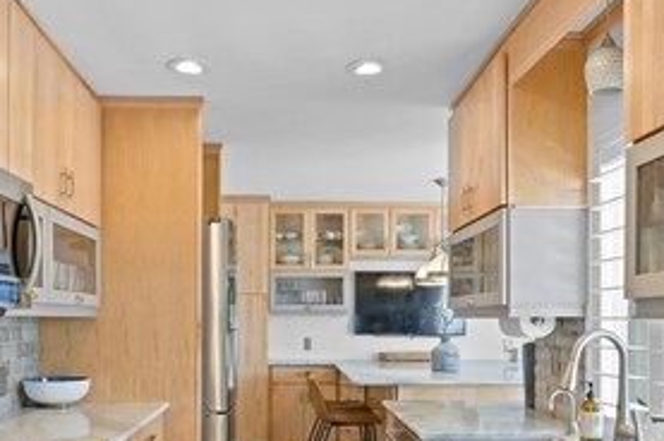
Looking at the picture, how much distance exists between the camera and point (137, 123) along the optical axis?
3558mm

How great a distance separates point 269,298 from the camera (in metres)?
6.53

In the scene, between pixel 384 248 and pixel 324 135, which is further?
pixel 384 248

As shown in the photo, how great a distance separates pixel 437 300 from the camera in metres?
6.70

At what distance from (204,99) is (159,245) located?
0.75 meters

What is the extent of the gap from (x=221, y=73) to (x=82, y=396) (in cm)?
158

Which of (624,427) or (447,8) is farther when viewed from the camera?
(447,8)

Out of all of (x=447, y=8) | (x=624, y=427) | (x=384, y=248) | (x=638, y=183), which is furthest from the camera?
(x=384, y=248)

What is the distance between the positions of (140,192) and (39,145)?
0.88m

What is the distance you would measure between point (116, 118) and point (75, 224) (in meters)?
0.71

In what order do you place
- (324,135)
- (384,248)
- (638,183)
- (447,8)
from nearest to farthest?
(638,183) < (447,8) < (324,135) < (384,248)

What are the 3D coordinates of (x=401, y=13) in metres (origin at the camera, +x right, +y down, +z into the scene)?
(0.23, -0.70, 2.61)

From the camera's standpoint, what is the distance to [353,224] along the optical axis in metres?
6.75

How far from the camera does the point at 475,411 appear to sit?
3139mm

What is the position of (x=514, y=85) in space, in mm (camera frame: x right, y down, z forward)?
(669, -491, 2826)

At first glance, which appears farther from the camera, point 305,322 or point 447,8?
point 305,322

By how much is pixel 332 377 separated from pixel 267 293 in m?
0.93

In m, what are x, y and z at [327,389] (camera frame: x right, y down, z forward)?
(-0.05, 1.49, 6.27)

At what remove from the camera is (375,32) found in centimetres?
278

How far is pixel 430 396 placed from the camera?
4.63 metres

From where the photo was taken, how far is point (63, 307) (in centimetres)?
288

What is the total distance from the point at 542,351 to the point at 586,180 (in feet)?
2.59

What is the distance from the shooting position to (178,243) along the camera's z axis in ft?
11.4
